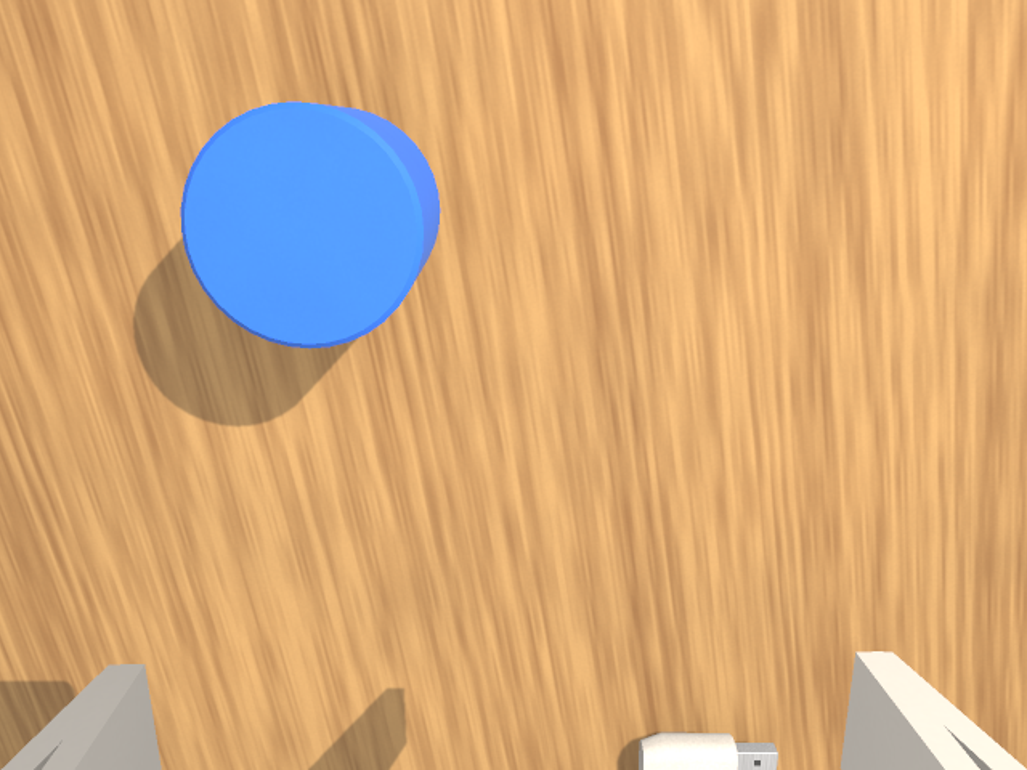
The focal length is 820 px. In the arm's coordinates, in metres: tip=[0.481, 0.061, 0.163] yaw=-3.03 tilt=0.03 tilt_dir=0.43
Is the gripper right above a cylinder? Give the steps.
Cylinder: at (308, 222)
Spot straight below the gripper: (503, 419)
Offset right in the image ≈ -0.036 m
Offset up in the image ≈ 0.055 m
Image right, in the arm's axes = (cos(yaw), sin(yaw)) = (cos(-3.03), sin(-3.03)) = (-0.994, -0.111)
Image up, in the arm's axes = (-sin(yaw), cos(yaw)) = (0.111, -0.994)
Move = offset right × image right + offset up × image up = -0.036 × (-0.994, -0.111) + 0.055 × (0.111, -0.994) = (0.042, -0.051) m
New position = tip + move = (0.481, 0.061) + (0.042, -0.051) = (0.523, 0.010) m
Distance to move = √(0.042² + (-0.051)²) = 0.066 m
Lined up (within 0.02 m)? 0.066 ≥ 0.02, so no
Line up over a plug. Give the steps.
Plug: at (705, 753)
Spot straight below the gripper: (503, 419)
Offset right in the image ≈ 0.056 m
Offset up in the image ≈ -0.097 m
Image right, in the arm's axes = (cos(yaw), sin(yaw)) = (cos(-3.03), sin(-3.03)) = (-0.994, -0.111)
Image up, in the arm's axes = (-sin(yaw), cos(yaw)) = (0.111, -0.994)
Move = offset right × image right + offset up × image up = 0.056 × (-0.994, -0.111) + (-0.097) × (0.111, -0.994) = (-0.066, 0.090) m
New position = tip + move = (0.481, 0.061) + (-0.066, 0.090) = (0.415, 0.151) m
Distance to move = √((-0.066)² + 0.090²) = 0.112 m
Lined up before the move (within 0.02 m)? 0.112 ≥ 0.02, so no
